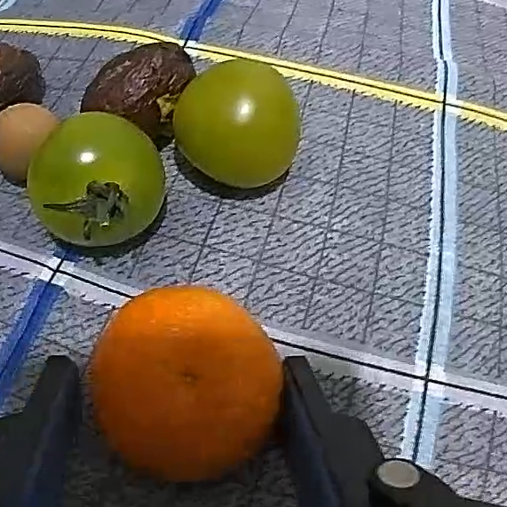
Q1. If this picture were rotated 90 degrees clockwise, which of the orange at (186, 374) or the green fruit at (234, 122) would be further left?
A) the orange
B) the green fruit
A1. A)

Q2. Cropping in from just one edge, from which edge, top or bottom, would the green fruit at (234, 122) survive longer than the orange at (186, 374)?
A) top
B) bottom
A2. B)

